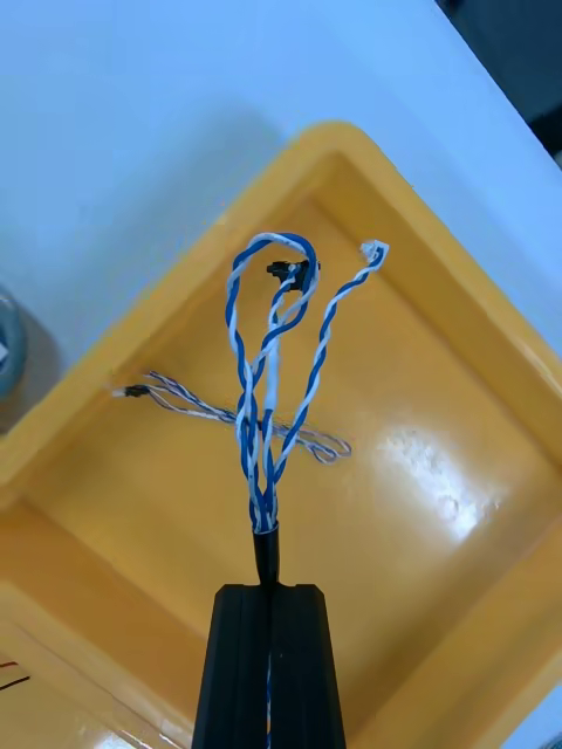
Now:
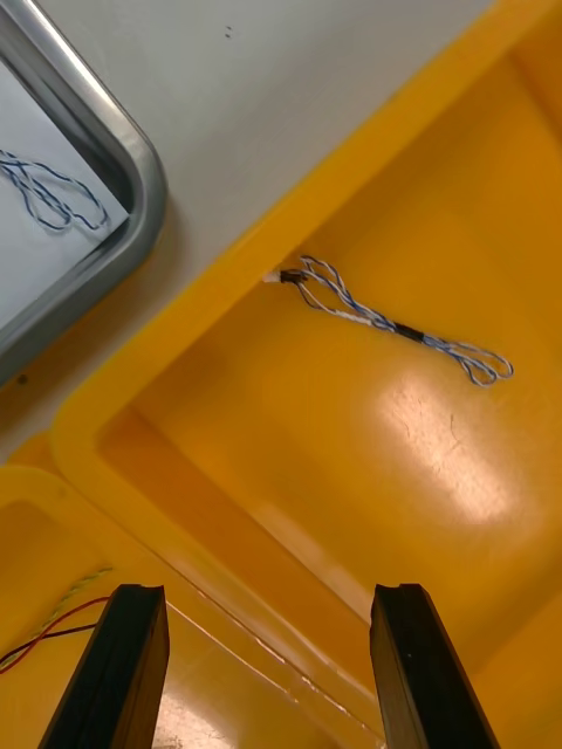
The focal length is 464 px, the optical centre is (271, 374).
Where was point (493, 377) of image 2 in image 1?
[333, 455]
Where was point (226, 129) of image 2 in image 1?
[86, 279]
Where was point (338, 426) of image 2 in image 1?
[200, 504]
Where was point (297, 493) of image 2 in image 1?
[171, 563]
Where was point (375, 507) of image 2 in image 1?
[242, 572]
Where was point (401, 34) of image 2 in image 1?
[219, 198]
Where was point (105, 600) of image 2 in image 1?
[9, 664]
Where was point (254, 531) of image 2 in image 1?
[130, 598]
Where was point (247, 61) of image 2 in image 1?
[99, 229]
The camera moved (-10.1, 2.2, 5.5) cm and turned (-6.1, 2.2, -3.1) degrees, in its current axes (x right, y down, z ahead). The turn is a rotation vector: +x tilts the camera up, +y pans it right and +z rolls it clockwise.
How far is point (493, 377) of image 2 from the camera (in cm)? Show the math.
In image 1: (333, 455)
Lens distortion: small
Without the rotation = (333, 455) rotated by (6.1, -2.2, 3.1) degrees = (311, 407)
Parallax in x = 311 - 493 = -182 px
Pixels from centre = 311 - 271 = 40 px
Depth = (focal length * move right - pixels from centre * move ahead) / parallax = (464 * (-10.1) - 40 * 5.5) / (-182) = (-4686.4 - 220) / (-182) = -4906.4 / (-182) = 27.0 cm
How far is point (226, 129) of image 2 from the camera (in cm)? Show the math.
In image 1: (86, 279)
Lens distortion: small
Without the rotation = (86, 279) rotated by (6.1, -2.2, 3.1) degrees = (66, 213)
Parallax in x = 66 - 226 = -160 px
Pixels from centre = 66 - 271 = -205 px
Depth = (focal length * move right - pixels from centre * move ahead) / parallax = (464 * (-10.1) - (-205) * 5.5) / (-160) = (-4686.4 - (-1127.5)) / (-160) = -3558.9 / (-160) = 22.2 cm
